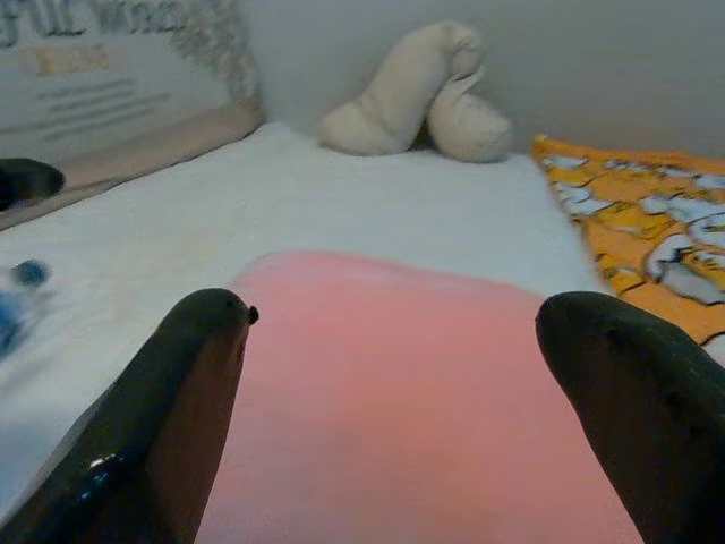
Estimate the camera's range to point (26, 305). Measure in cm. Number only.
47.5
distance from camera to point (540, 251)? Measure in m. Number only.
0.644
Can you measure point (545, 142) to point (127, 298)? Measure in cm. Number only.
96.7
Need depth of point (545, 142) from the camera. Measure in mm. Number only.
1092
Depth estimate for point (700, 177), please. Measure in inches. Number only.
37.5
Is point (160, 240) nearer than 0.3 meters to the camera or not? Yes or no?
no
